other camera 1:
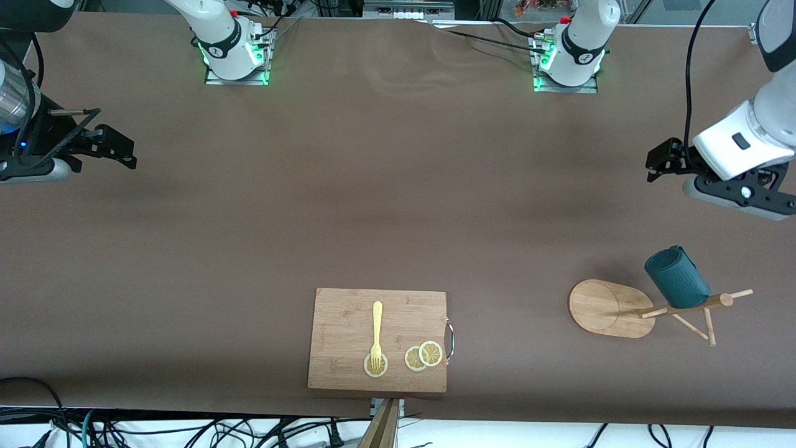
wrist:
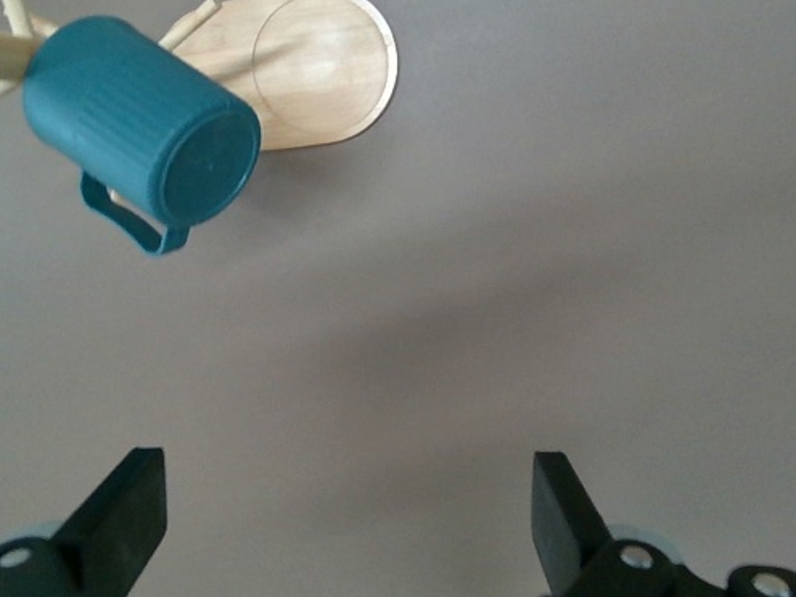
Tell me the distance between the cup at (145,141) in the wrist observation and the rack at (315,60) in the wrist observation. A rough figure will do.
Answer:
The segment joining the cup at (145,141) in the wrist observation and the rack at (315,60) in the wrist observation has a length of 28 cm.
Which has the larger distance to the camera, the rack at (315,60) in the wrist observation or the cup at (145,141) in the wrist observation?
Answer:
Of the rack at (315,60) in the wrist observation and the cup at (145,141) in the wrist observation, the more remote from the camera is the rack.
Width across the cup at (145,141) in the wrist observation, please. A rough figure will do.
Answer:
The cup at (145,141) in the wrist observation is approximately 12 cm in width.
